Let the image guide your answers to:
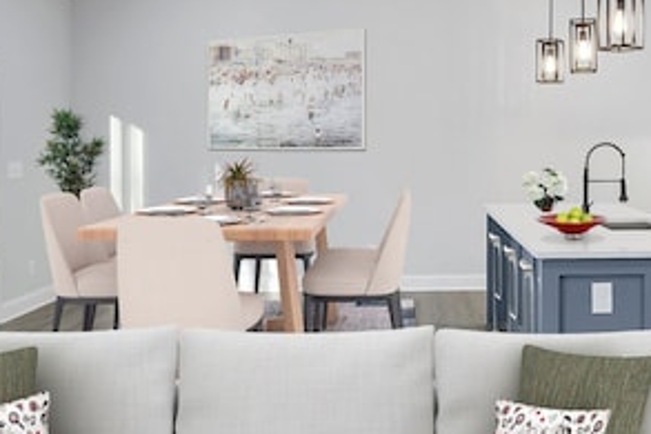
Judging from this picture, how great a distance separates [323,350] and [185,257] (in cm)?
139

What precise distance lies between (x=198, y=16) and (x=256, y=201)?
10.0 ft

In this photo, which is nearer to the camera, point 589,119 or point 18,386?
point 18,386

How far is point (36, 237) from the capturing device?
6933 mm

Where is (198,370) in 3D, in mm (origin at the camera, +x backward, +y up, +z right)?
(-2334, -422, -341)

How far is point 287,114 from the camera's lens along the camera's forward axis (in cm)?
720

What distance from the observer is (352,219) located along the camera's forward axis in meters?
7.15

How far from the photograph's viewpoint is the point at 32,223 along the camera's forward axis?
6875mm

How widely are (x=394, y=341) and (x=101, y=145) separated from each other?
4.98 m

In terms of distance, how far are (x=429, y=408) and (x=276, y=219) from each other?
2279 mm

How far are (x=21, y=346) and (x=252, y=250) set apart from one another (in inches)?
147

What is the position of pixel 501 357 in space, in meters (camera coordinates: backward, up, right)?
(-2.16, -0.38, 0.48)

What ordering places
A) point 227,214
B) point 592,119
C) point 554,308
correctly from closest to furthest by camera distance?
point 554,308, point 227,214, point 592,119

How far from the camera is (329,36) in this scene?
7.07m

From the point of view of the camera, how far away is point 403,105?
7.00 m

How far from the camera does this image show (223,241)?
11.7 ft

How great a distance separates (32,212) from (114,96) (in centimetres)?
130

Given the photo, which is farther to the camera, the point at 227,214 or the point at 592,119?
the point at 592,119

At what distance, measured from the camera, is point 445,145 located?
698cm

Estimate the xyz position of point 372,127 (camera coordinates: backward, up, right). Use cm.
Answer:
(-706, 78, 42)

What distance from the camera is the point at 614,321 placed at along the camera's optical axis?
3.19m

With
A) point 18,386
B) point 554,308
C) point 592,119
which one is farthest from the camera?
point 592,119
